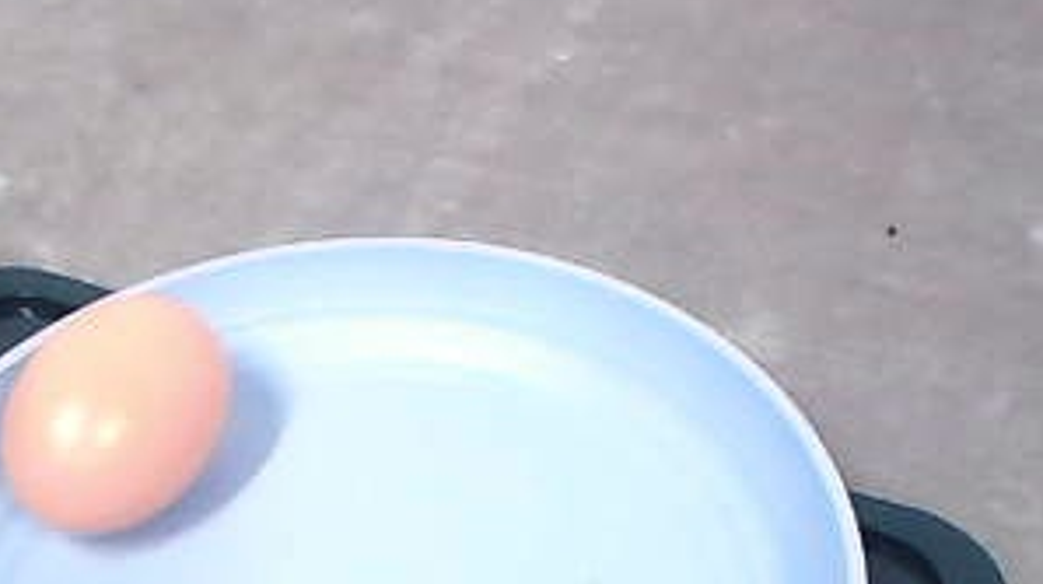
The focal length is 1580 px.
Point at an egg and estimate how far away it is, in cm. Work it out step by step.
Pixel: (113, 421)
Edge pixels: (60, 525), (172, 300)
Apparent size = sqrt((172 - 60)^2 + (525 - 300)^2) = 251 px
Real size: about 5.4 cm
Distance = focal length * real size / apparent size = 1580 * 5.4 / 251 = 34.0 cm
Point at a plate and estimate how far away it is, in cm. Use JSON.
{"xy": [509, 561], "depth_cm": 33.1}
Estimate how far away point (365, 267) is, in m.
0.370
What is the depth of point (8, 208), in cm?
44.1
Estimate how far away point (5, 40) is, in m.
0.503
